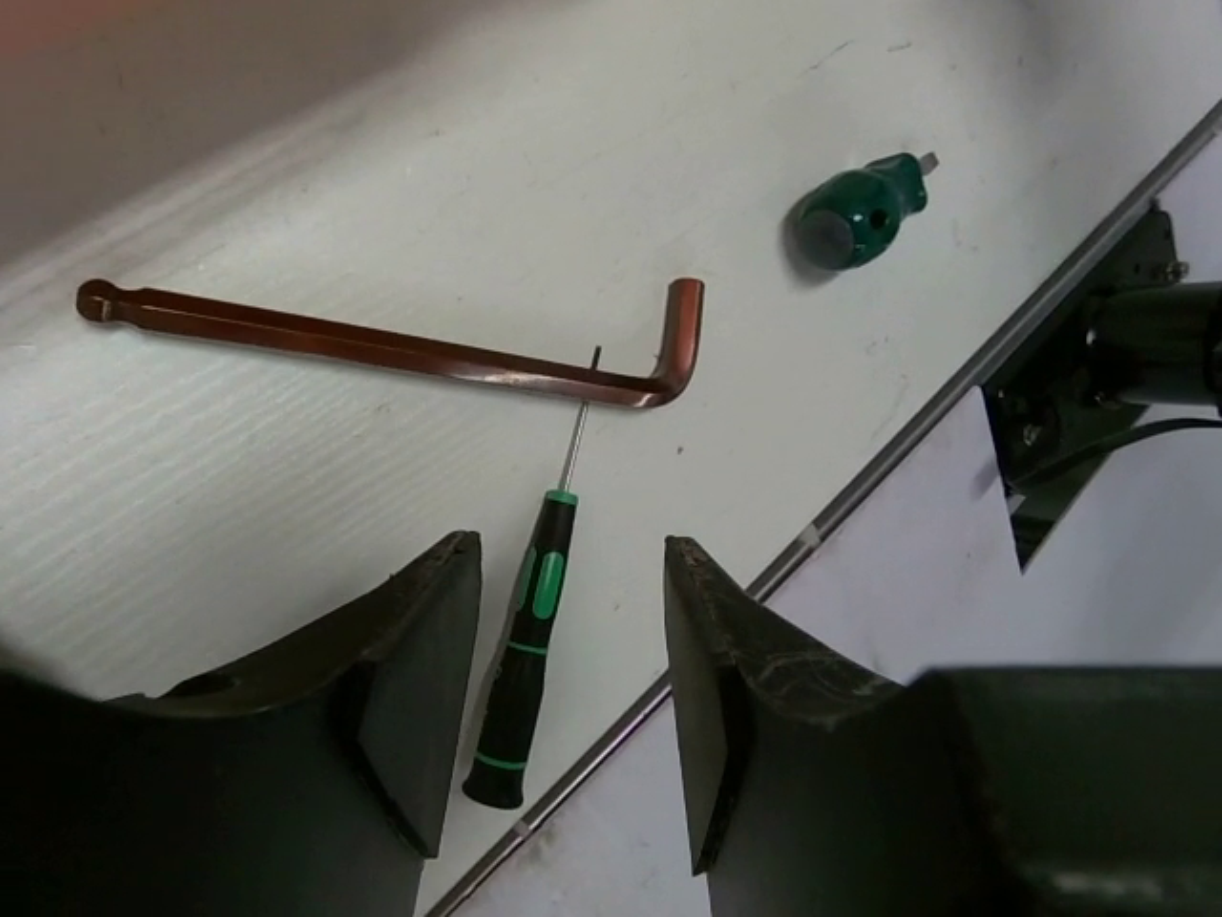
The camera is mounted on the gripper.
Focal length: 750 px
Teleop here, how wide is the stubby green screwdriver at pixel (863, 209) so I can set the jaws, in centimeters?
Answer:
About 3.3 cm across.
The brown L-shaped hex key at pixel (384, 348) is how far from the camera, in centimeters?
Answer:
20.2 cm or so.
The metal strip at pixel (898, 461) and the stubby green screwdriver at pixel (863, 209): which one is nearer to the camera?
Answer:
Looks like the stubby green screwdriver.
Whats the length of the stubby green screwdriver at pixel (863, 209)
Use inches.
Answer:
Looks like 2.3 in.
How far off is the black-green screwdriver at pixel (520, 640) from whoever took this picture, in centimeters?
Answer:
Close to 23.2 cm.
